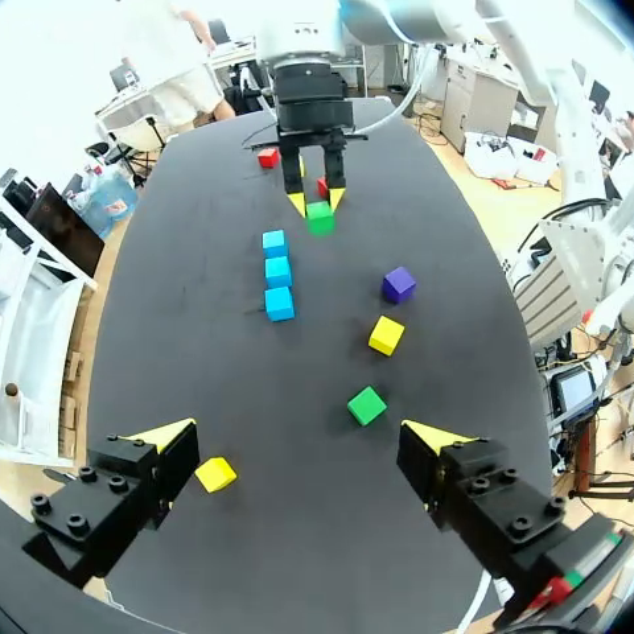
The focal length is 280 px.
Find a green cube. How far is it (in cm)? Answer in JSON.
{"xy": [367, 406], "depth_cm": 27.7}
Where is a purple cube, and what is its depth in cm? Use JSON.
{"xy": [399, 284], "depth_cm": 32.5}
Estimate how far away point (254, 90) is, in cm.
22.4
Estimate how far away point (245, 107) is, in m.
1.752
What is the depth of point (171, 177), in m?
0.563
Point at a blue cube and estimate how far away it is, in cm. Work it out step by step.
Location: (279, 297)
Edges: (276, 288), (282, 320)
Apparent size = √((282 − 276)² + (320 − 288)²) = 33 px
Physical size ≈ 4.1 cm
Depth = focal length × physical size ÷ apparent size = 280 × 4.1 ÷ 33 = 34.8 cm
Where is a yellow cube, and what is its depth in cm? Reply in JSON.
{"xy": [387, 330], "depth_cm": 30.5}
